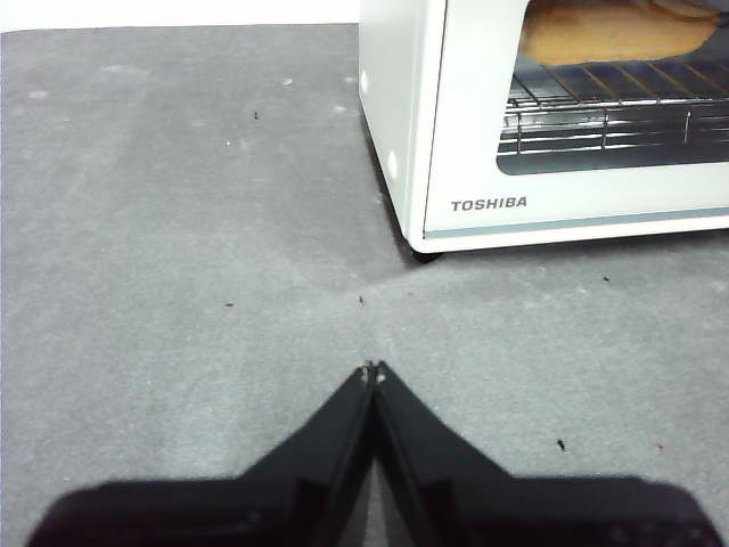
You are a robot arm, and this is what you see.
Prompt: Depth check: which is nearer the camera, pixel [559, 184] or pixel [590, 258]?
Response: pixel [559, 184]

Prompt: Depth check: which is nearer the camera, pixel [387, 505] or the oven at [478, 205]?
Response: pixel [387, 505]

Prompt: What's the straight distance from pixel [587, 396] over to the oven at [478, 205] in cm?
Response: 10.7 cm

